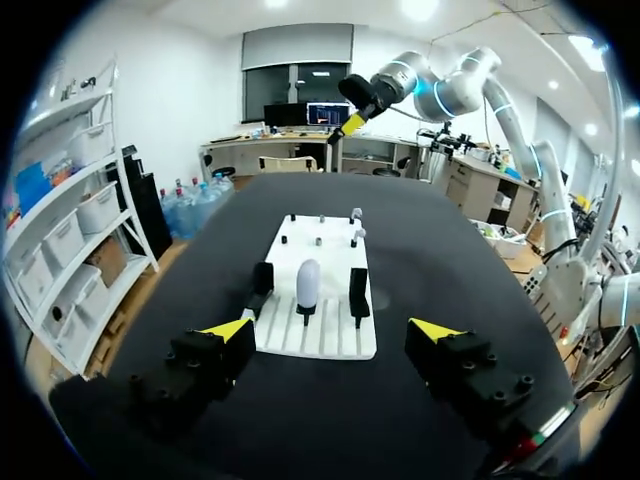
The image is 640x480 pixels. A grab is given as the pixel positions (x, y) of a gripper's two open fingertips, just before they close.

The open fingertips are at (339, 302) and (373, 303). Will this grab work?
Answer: Yes

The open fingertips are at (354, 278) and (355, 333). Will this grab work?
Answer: Yes

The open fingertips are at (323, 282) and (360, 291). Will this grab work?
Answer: No

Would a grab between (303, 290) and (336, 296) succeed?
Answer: No

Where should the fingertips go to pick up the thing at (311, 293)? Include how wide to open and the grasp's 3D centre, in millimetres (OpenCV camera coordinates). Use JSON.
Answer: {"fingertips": [[288, 289], [328, 294]], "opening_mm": 45, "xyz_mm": [-24, 54, 232]}

